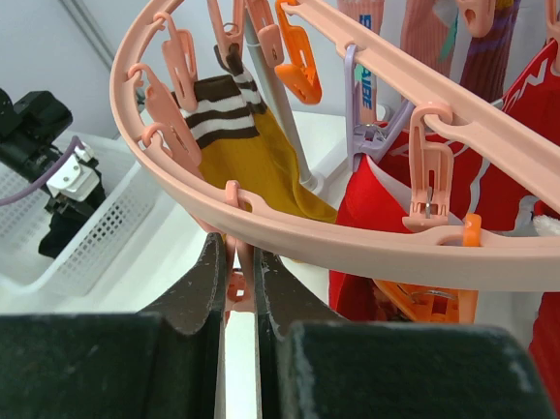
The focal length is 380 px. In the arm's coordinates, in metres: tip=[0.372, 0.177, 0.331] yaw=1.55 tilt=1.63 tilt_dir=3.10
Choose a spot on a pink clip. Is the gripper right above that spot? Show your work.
Pink clip: pixel (431, 159)
Going straight down, the gripper lands at: (244, 242)
Error right in the image ≈ 0.078 m
Error up in the image ≈ 0.022 m
Image right, in the arm's axes = (cos(yaw), sin(yaw)) = (cos(1.55), sin(1.55)) = (0.021, 1.000)
Image up, in the arm's axes = (-sin(yaw), cos(yaw)) = (-1.000, 0.021)
Move = error right × image right + error up × image up = 0.078 × (0.021, 1.000) + 0.022 × (-1.000, 0.021) = (-0.020, 0.078) m
Target = tip + move = (0.372, 0.177) + (-0.020, 0.078) = (0.352, 0.255) m
Distance to move = √((-0.020)² + 0.078²) = 0.081 m
Lined up (within 0.02 m)? 0.081 ≥ 0.02, so no
